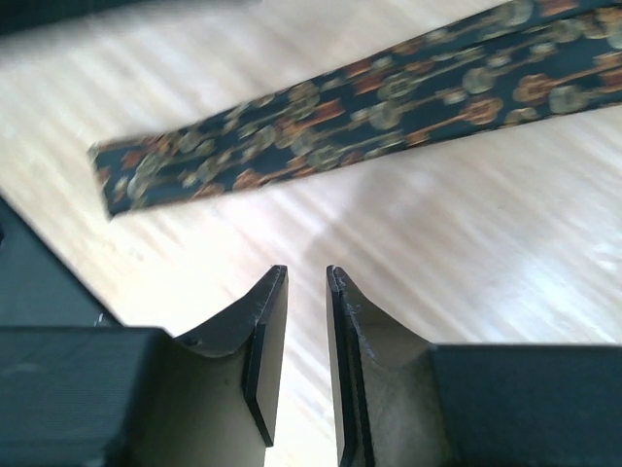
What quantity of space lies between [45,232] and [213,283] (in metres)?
0.120

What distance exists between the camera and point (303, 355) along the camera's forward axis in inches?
7.26

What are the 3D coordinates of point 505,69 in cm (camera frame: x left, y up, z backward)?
(-7.2, 6.1, -14.0)

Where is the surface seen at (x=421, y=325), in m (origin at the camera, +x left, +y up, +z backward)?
(-0.047, -0.040, -0.166)

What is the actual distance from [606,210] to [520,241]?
0.031 metres

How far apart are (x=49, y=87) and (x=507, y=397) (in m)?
0.270

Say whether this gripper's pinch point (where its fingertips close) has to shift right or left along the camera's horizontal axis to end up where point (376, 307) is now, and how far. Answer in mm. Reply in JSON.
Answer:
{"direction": "right", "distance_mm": 20}

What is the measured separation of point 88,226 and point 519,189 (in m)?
0.222

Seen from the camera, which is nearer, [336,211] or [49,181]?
[336,211]

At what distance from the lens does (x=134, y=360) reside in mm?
33

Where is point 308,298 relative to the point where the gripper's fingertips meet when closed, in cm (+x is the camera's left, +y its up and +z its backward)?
(-0.1, -1.3, -3.1)

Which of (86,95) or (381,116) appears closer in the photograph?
(381,116)

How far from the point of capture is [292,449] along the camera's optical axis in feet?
0.628

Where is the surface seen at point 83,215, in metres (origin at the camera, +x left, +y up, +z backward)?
(0.133, 0.010, -0.219)

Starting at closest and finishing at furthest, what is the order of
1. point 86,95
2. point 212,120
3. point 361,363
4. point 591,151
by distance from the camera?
point 361,363 < point 591,151 < point 212,120 < point 86,95

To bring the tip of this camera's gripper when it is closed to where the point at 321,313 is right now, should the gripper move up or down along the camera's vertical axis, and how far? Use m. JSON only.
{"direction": "down", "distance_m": 0.020}

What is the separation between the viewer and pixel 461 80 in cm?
14.5

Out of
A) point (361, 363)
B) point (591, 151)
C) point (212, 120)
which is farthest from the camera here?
point (212, 120)

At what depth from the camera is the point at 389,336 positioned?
3.27 inches

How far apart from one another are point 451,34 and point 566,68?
0.142 ft

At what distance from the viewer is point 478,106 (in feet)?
0.470

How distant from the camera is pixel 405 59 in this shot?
0.154 metres

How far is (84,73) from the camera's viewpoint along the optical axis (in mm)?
209

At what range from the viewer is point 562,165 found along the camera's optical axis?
143 millimetres

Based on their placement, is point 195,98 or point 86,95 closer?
point 195,98

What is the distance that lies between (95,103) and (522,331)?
0.240 m

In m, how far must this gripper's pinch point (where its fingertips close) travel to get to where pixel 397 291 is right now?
0.045
